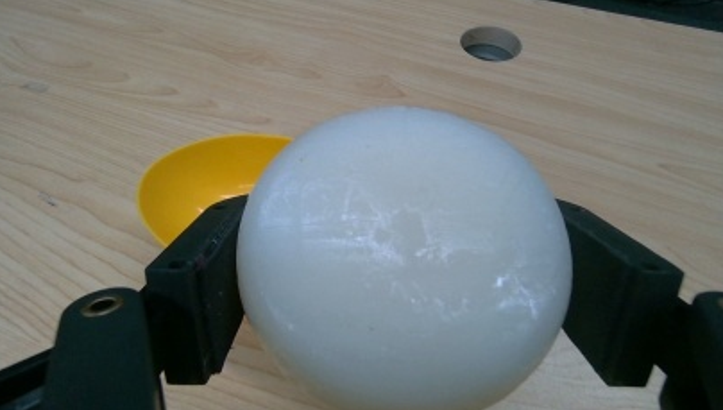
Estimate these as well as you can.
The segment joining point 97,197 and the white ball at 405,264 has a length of 9.7 inches.
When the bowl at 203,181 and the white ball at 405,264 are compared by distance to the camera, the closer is the white ball.
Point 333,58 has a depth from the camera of 12.4 inches.
